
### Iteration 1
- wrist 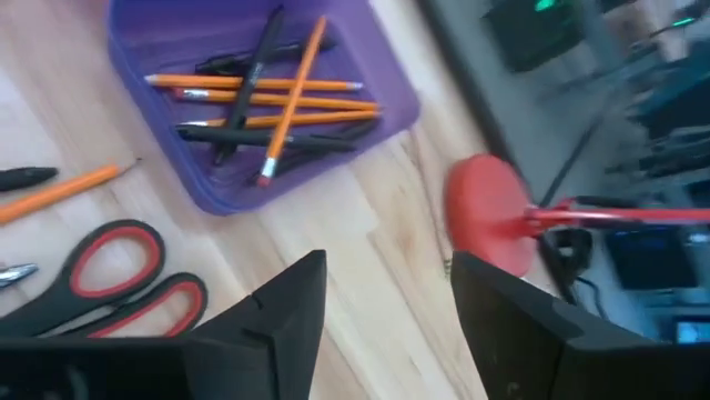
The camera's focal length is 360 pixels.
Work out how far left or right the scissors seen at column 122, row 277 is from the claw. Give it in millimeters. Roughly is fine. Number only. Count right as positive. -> -138
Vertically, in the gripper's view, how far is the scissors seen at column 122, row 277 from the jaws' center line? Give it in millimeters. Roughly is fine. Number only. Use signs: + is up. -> -50

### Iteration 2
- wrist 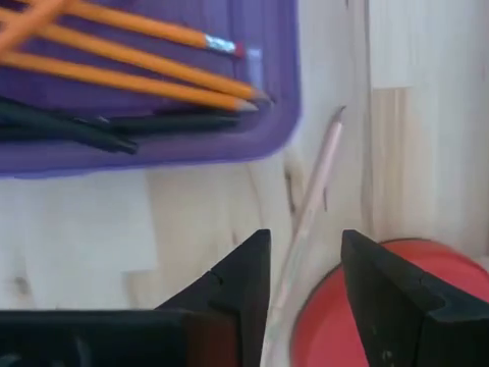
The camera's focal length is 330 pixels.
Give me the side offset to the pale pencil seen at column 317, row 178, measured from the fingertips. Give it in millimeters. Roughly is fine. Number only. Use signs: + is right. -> +13

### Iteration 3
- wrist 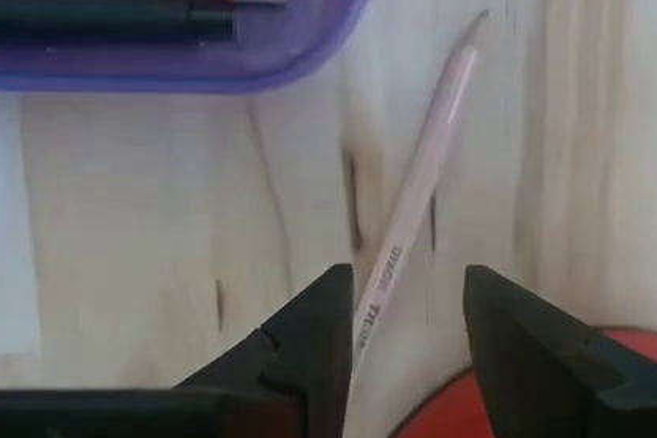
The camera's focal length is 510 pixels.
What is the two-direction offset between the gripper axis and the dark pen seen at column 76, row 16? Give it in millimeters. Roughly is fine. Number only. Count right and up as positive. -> [-74, +53]
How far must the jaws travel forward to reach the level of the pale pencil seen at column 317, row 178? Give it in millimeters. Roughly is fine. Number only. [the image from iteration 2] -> 89
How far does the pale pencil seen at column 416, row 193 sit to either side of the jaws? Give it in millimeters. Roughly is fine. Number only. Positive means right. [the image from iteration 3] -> +3
